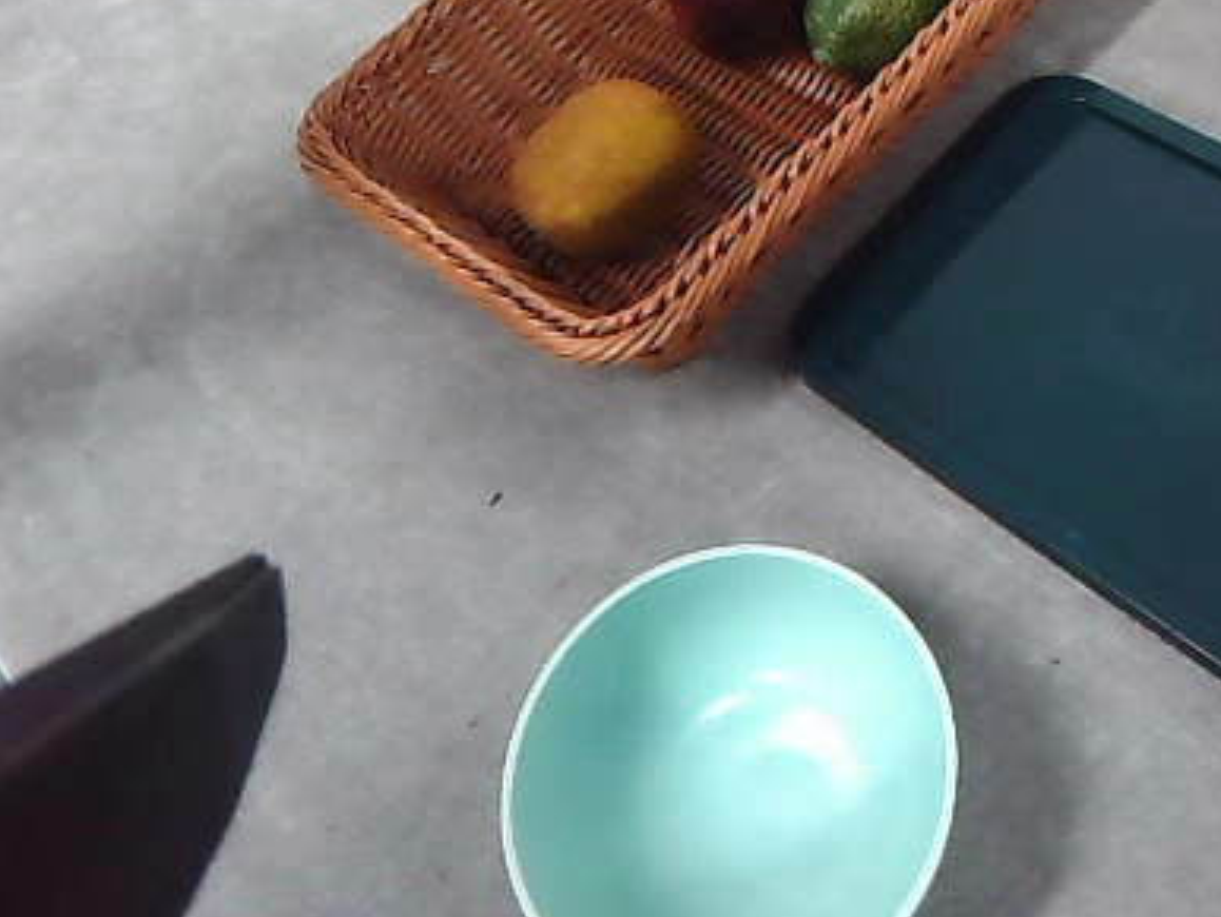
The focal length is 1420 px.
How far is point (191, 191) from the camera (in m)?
0.619
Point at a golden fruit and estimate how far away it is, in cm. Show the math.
Location: (605, 162)
Opposite edges: (554, 249), (647, 87)
Apparent size = √((647 - 554)² + (249 - 87)²) = 187 px
Physical size ≈ 6.8 cm
Distance = focal length · physical size / apparent size = 1420 · 6.8 / 187 = 51.6 cm
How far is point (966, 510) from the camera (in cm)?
45.7
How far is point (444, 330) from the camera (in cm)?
54.5
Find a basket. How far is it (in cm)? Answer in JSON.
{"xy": [450, 115], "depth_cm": 57.4}
